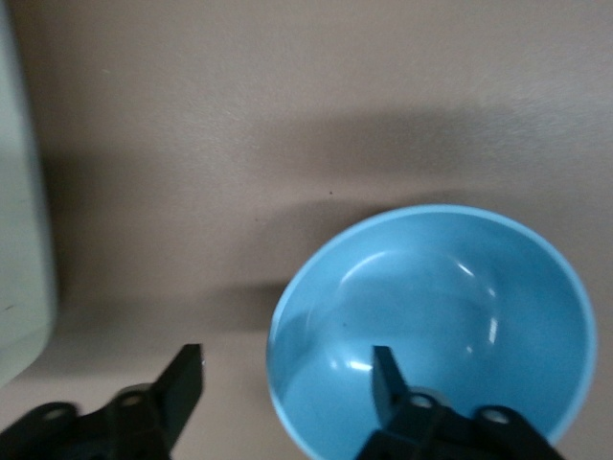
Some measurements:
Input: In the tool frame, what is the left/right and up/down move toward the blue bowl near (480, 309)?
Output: right by 9.8 centimetres, up by 2.1 centimetres
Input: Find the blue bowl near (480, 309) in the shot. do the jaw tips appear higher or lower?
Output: lower
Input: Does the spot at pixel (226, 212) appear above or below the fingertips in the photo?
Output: above
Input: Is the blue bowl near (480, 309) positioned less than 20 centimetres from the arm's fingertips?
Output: yep
